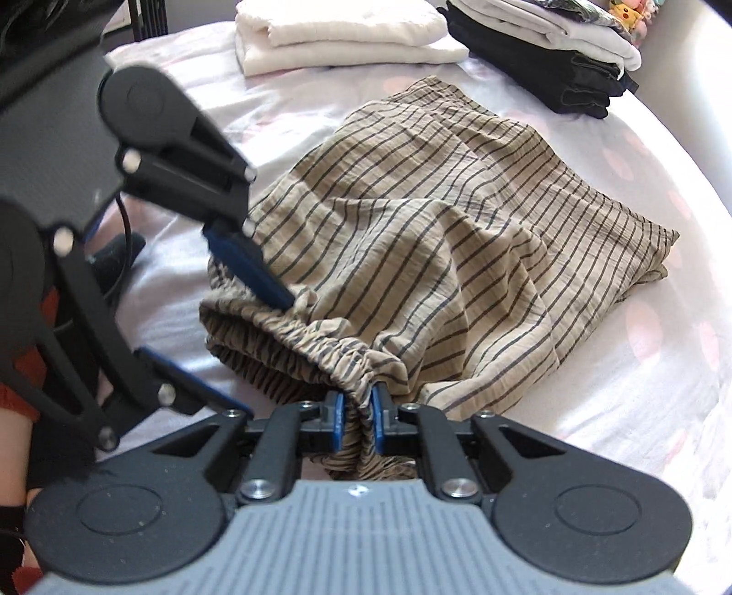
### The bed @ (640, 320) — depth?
roughly 26 cm

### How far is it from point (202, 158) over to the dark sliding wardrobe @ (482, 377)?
not in frame

